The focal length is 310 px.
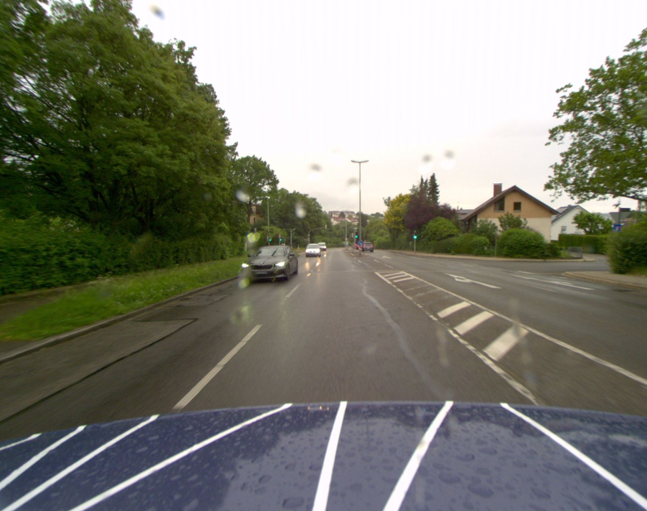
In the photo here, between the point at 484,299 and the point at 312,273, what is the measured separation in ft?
33.7

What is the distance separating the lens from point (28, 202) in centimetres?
1125

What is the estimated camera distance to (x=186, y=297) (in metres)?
10.1

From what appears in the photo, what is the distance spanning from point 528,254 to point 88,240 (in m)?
33.2

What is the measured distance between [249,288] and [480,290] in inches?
320

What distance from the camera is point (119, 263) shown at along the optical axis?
13.2m

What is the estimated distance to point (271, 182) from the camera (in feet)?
259

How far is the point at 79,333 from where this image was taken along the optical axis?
623cm

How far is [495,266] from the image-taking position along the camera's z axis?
65.4ft

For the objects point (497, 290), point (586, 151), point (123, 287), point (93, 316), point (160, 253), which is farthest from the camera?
point (586, 151)

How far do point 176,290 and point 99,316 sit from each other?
295 centimetres

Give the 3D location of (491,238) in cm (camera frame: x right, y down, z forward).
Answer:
(1852, -187, 3312)

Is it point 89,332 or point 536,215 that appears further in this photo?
point 536,215

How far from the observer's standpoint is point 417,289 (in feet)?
32.6

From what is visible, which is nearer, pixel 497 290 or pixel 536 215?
pixel 497 290

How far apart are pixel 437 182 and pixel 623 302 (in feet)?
188

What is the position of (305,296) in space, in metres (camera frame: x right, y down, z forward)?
(-0.49, 1.26, 9.86)

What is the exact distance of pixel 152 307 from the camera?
8.46 m

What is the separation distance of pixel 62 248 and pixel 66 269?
687mm

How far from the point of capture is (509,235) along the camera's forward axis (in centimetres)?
3003

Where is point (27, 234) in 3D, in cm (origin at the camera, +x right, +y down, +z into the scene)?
(-846, -62, 964)

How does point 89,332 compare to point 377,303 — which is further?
point 377,303

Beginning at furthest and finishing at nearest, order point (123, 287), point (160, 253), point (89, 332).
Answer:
point (160, 253) > point (123, 287) > point (89, 332)
